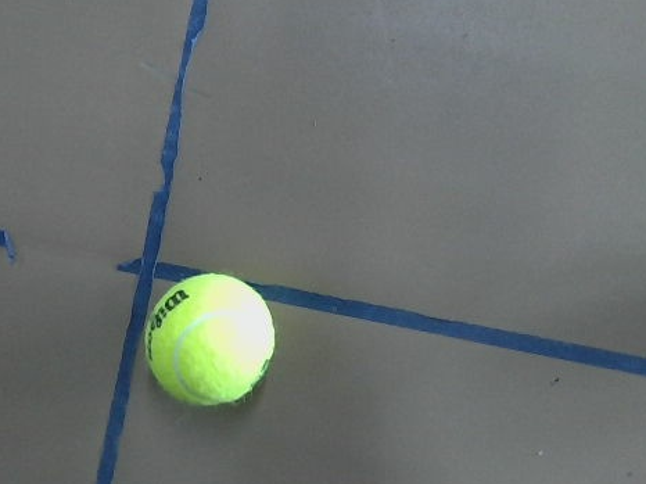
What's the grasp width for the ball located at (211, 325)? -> 0.065 meters
